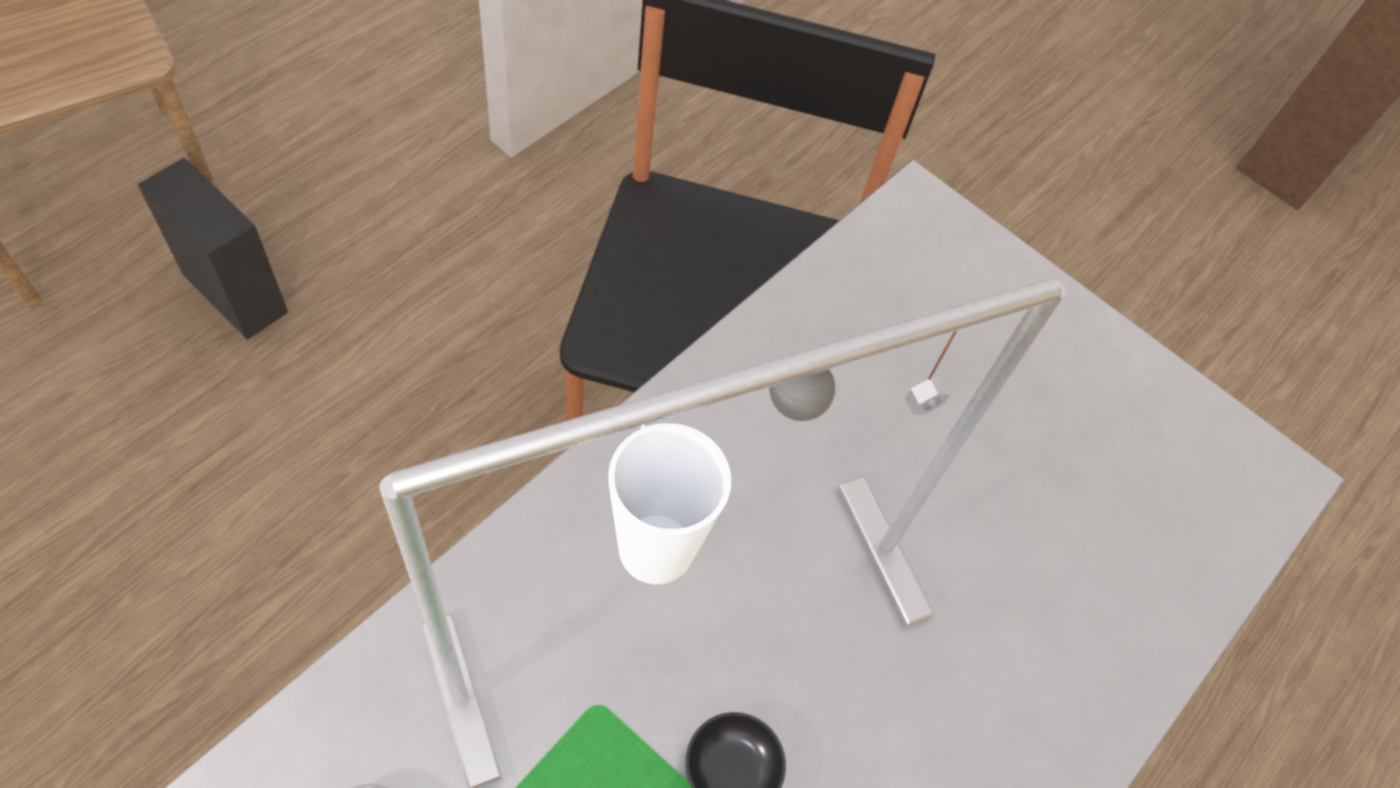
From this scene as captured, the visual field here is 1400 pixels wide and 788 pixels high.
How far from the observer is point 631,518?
65.3cm

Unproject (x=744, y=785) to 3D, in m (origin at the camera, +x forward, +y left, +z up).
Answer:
(1.010, -0.040, -0.353)

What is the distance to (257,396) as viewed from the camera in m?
2.133

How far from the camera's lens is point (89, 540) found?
196.1cm

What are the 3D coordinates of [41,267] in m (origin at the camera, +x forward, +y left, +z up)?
(2.224, 1.308, 0.251)

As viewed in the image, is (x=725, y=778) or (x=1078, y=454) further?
(x=1078, y=454)

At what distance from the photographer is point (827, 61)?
1599mm

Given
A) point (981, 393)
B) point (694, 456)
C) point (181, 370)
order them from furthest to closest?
1. point (181, 370)
2. point (981, 393)
3. point (694, 456)

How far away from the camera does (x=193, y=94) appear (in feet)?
8.145

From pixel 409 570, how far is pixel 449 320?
1.595m

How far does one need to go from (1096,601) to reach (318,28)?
223.7 centimetres

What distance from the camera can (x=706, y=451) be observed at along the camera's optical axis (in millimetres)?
690

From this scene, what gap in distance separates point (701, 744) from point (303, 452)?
1317 millimetres

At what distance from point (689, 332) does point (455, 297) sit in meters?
0.727

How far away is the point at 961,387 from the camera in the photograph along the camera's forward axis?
1254 millimetres

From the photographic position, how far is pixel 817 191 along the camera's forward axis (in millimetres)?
2530

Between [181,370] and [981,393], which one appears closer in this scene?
[981,393]
